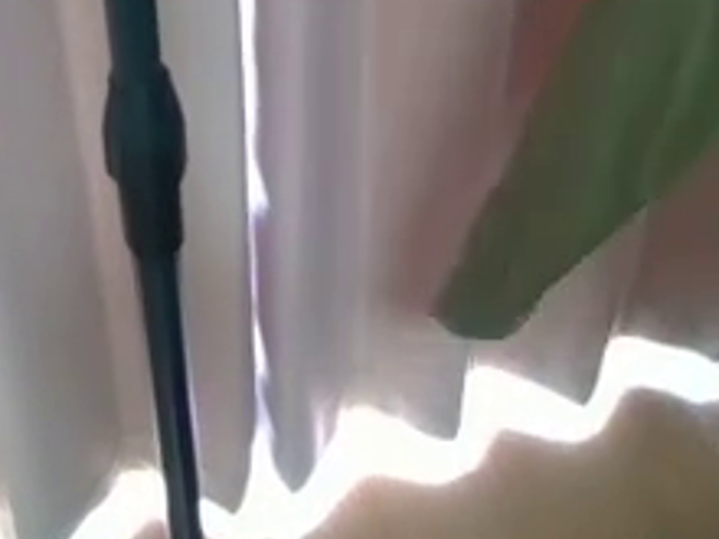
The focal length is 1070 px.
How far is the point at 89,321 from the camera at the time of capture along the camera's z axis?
0.93m

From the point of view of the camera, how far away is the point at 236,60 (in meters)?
0.74

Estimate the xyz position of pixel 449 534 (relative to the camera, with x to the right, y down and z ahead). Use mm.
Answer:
(90, 271, 1150)

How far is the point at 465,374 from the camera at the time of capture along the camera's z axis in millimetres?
1086

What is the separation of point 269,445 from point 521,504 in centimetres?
28.0

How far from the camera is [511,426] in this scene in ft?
3.95

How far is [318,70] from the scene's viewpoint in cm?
76.4

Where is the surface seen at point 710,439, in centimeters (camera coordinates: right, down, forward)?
(38.6, 18.4, 123.7)

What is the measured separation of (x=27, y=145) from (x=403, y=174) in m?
0.30

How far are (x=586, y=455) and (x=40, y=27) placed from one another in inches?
30.85

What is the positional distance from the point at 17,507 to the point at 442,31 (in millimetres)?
644

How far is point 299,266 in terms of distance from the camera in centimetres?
90.7

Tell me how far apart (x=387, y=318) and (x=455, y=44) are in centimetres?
31.3

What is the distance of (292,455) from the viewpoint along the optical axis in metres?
1.11

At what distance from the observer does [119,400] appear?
102.4 centimetres

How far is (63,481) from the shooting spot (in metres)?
1.08

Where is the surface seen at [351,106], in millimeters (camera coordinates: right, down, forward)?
(-7, -125, 800)

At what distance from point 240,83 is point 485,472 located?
0.60 metres
